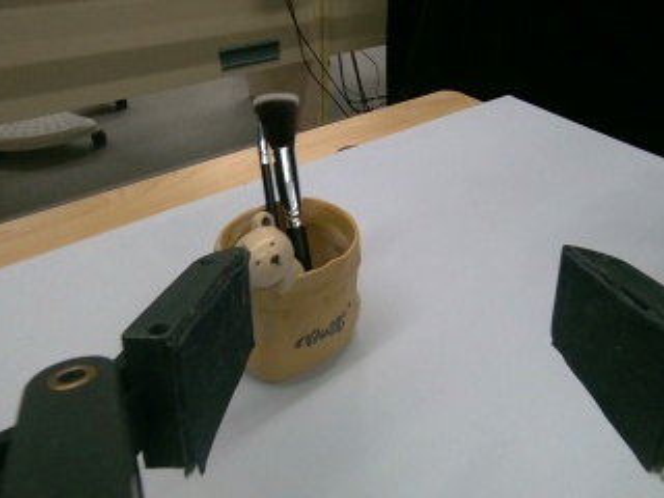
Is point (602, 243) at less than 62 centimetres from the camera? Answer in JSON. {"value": true}
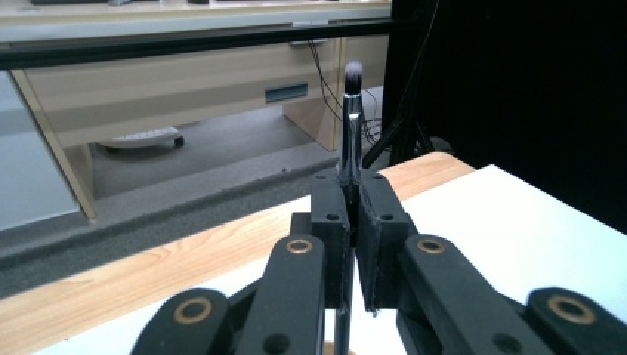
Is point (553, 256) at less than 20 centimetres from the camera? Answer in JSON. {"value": false}
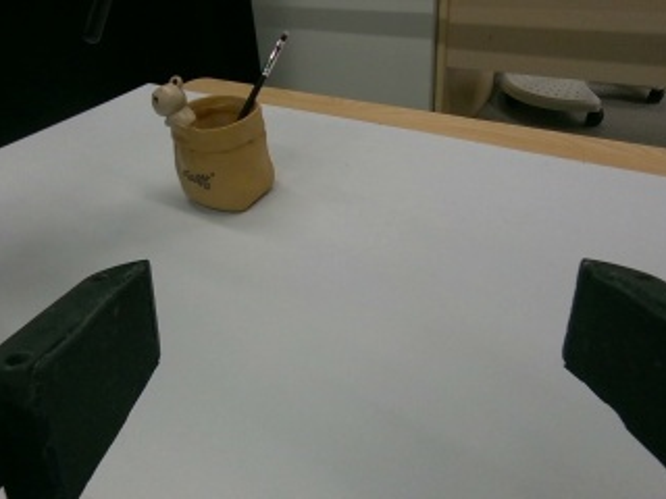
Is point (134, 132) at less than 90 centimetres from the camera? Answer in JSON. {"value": true}
